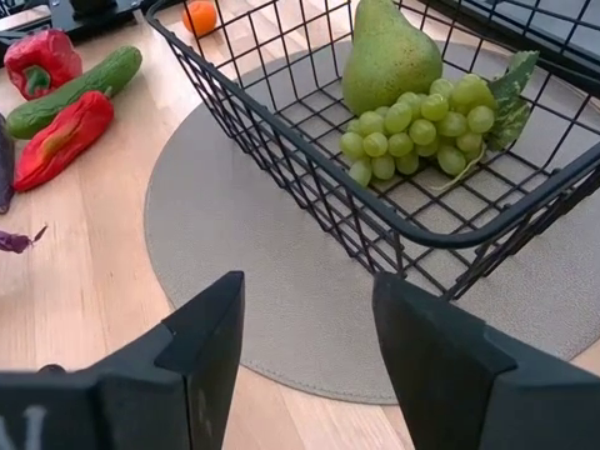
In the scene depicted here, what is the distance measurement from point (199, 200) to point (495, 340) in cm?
27.7

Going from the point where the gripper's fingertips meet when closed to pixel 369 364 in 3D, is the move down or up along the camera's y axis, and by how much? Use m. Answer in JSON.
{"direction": "down", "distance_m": 0.057}

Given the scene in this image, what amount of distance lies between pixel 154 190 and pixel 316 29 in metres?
0.288

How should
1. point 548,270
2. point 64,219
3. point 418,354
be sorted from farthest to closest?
point 64,219
point 548,270
point 418,354

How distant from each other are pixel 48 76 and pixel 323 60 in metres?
0.302

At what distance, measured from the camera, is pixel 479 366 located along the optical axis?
62 mm

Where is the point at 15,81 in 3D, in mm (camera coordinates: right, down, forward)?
(-317, -159, 427)

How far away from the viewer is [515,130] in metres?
0.274

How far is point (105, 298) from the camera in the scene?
0.889 ft

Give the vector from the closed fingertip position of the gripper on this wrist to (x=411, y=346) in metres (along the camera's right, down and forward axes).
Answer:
(0.018, 0.006, -0.027)

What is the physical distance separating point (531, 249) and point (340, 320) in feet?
0.413

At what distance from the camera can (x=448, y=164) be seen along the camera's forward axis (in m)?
0.283

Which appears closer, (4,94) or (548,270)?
(548,270)

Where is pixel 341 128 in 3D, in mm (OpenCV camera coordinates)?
(36, -85, 357)

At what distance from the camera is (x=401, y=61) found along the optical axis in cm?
28.4

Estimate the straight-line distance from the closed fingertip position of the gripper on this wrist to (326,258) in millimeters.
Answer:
161

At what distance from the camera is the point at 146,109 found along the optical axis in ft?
1.375

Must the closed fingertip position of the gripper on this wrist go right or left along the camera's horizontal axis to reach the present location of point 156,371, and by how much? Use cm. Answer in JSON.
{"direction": "left", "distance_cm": 2.5}

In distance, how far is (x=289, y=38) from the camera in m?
0.474

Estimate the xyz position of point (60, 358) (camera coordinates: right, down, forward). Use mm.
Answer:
(-152, 85, 245)

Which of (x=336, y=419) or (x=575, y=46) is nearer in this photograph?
(x=336, y=419)

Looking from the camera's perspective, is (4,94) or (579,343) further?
(4,94)

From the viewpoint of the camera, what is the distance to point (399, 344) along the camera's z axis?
0.290ft

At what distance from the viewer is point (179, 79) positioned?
1.477 feet

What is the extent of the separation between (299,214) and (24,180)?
0.254m

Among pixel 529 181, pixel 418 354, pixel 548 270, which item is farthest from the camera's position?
pixel 529 181

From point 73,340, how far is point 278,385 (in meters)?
0.140
